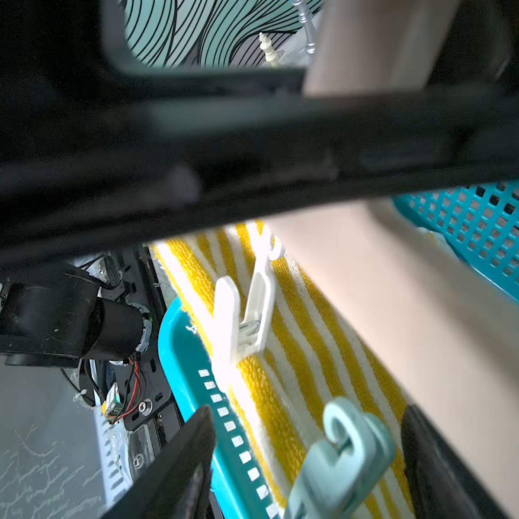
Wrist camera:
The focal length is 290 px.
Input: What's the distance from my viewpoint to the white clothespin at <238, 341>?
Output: 4.5in.
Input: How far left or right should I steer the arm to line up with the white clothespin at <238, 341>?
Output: Left by 1.0in.
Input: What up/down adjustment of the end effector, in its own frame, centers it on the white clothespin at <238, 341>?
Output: Up by 0.3in.
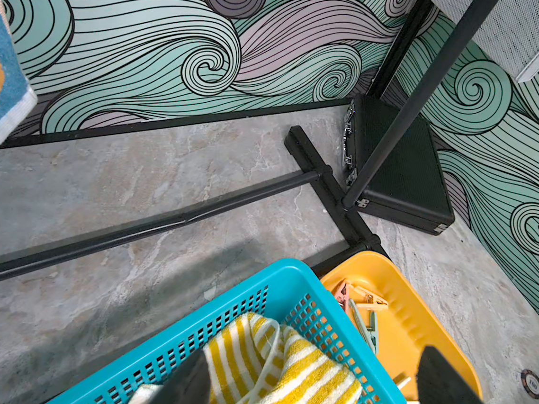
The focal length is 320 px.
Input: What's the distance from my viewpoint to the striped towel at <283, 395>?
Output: 10.8in.
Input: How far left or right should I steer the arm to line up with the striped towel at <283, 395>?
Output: Left by 1.0in.
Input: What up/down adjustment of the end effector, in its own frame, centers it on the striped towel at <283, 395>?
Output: Down by 7.5in.
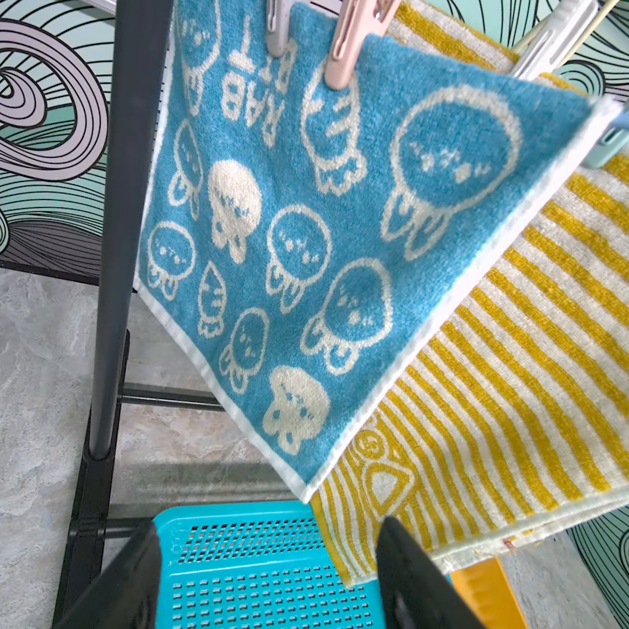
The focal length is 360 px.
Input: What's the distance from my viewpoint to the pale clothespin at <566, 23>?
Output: 5.3in.
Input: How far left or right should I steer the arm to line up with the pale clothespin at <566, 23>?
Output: Right by 4.4in.
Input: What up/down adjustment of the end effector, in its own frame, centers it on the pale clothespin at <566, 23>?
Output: Up by 4.8in.
